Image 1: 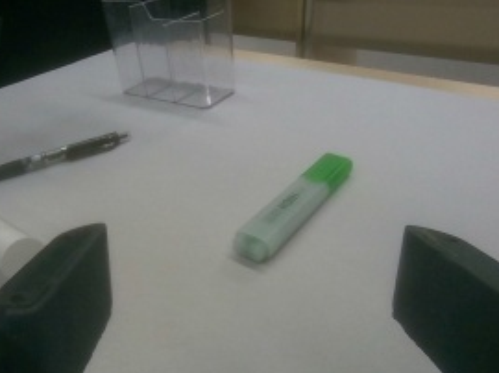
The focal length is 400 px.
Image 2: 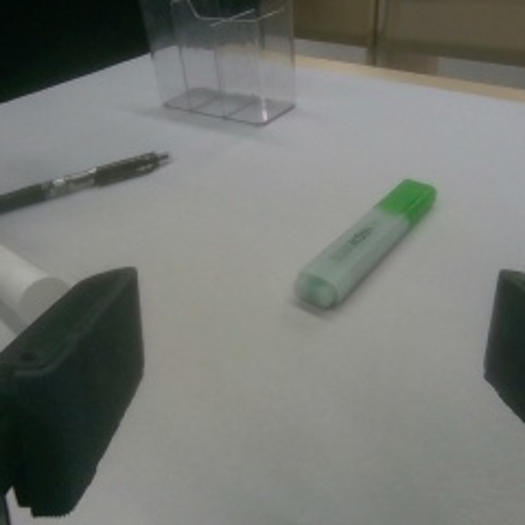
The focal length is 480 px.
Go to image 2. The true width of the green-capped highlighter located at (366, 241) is 0.9 inches.
